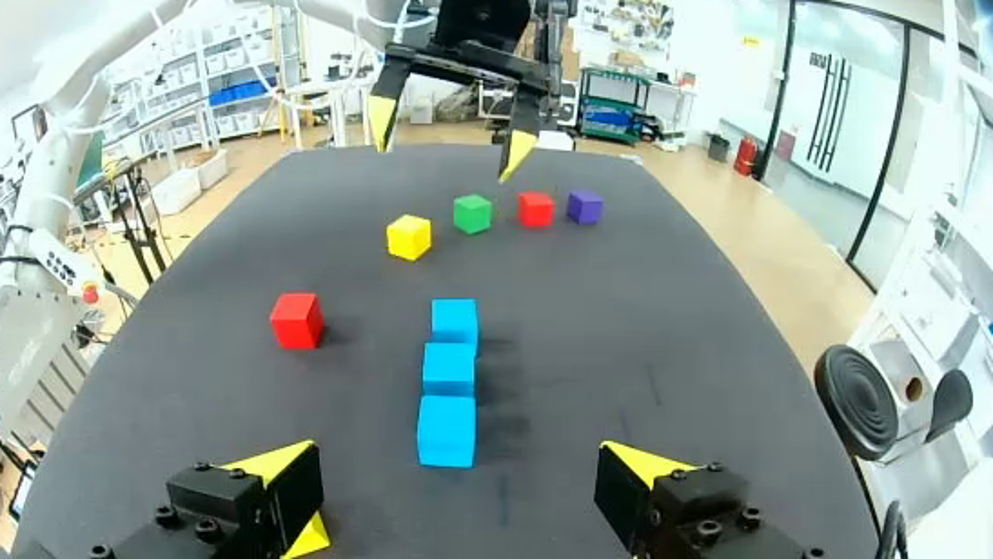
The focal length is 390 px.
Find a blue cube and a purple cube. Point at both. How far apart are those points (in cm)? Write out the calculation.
Blue cube: at (447, 421), depth ≈ 19.7 cm
Purple cube: at (583, 207), depth ≈ 42.0 cm
Difference in the image plane ≈ 22.9 cm
Depth difference = 42.0 - 19.7 = 22.3 cm
Total distance = sqrt(difference in the image plane^2 + depth difference^2) = sqrt(22.9^2 + 22.3^2) = 32.0 cm
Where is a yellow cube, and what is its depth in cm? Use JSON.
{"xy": [411, 235], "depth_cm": 34.7}
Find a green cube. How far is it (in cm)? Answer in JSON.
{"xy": [471, 209], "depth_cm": 38.9}
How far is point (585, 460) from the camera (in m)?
0.211
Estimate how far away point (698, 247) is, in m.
0.410
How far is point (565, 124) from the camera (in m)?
3.504
